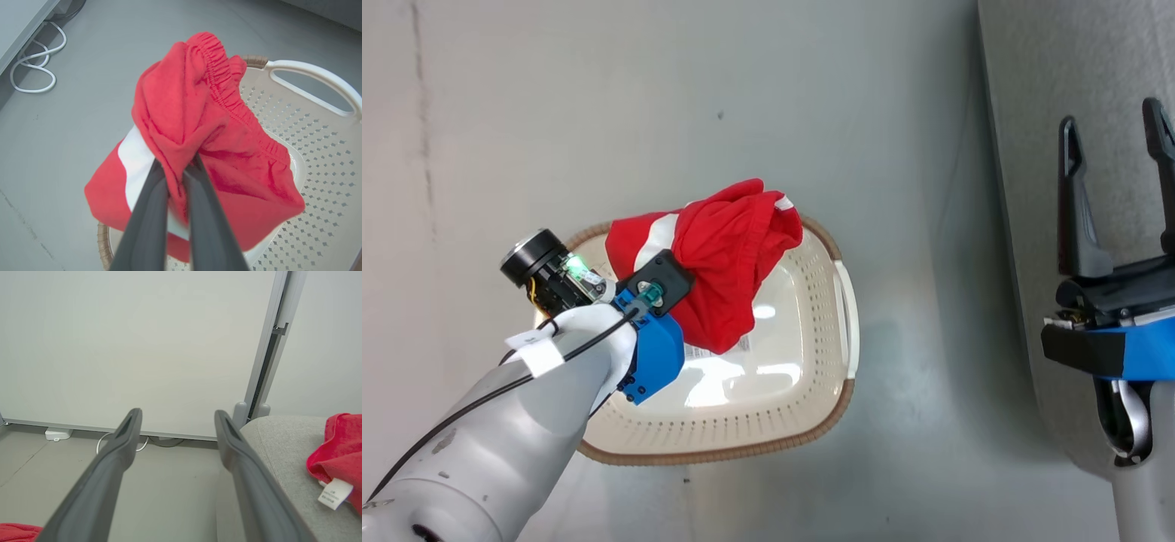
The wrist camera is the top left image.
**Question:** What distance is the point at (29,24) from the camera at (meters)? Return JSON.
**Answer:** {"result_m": 0.41}

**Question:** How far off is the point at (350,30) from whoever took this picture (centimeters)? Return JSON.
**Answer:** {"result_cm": 35}

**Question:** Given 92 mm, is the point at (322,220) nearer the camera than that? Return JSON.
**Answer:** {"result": false}

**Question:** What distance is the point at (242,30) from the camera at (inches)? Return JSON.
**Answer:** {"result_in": 16}

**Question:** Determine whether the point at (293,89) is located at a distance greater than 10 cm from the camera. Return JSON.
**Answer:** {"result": true}

